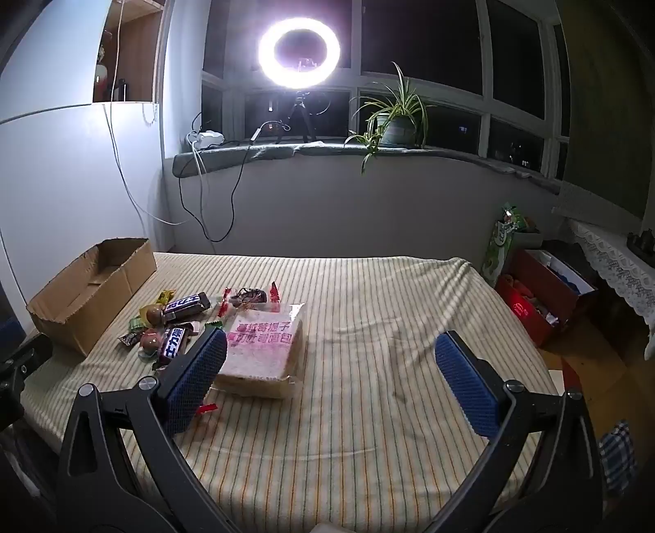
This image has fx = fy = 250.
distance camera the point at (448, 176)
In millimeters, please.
726 mm

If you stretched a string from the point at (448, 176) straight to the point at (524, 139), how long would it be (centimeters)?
132.8 cm

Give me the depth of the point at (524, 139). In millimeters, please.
1274 mm

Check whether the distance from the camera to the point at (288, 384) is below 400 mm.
Yes

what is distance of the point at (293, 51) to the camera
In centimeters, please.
63.4 cm

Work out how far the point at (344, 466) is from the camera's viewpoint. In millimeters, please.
155 mm

